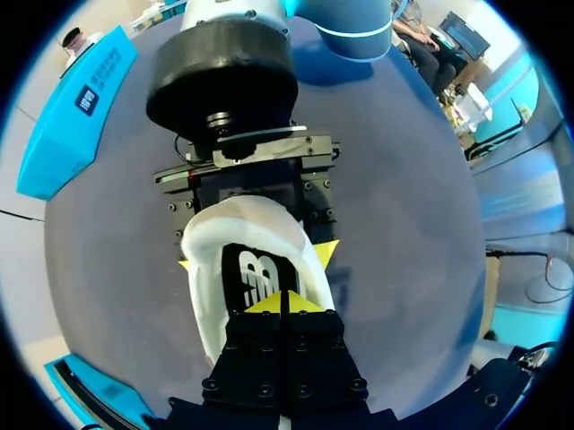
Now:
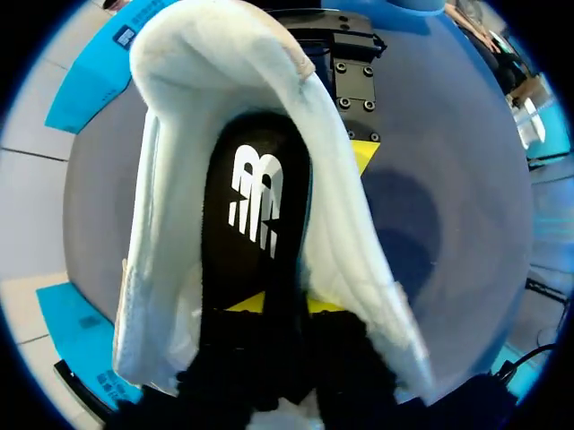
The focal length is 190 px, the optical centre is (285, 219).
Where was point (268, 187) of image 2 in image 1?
[268, 278]
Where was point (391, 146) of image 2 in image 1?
[344, 214]
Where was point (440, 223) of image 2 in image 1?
[389, 259]
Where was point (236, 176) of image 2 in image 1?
[243, 273]
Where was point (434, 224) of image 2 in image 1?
[384, 261]
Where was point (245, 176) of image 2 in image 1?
[250, 272]
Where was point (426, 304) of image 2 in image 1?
[391, 315]
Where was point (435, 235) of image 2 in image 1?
[386, 268]
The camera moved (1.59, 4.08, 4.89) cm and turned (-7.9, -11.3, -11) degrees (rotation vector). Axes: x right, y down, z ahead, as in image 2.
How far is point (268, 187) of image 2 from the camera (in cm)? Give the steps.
In image 1: (268, 278)
Lens distortion: small
With the camera's turn undone = (268, 278) rotated by (7.9, 11.3, 11) degrees = (297, 250)
Parallax in y = 250 - 187 = 63 px
Pixels from centre = 250 - 219 = 31 px
Depth = (focal length · move down - pixels from centre · move ahead) / parallax = (190 · 4.08 - 31 · 4.89) / 63 = (775.2 - 151.59) / 63 = 623.61 / 63 = 9.9 cm
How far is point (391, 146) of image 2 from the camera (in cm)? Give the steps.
In image 1: (344, 214)
Lens distortion: too large to triangulate
Depth by eye ≈ 12.1 cm
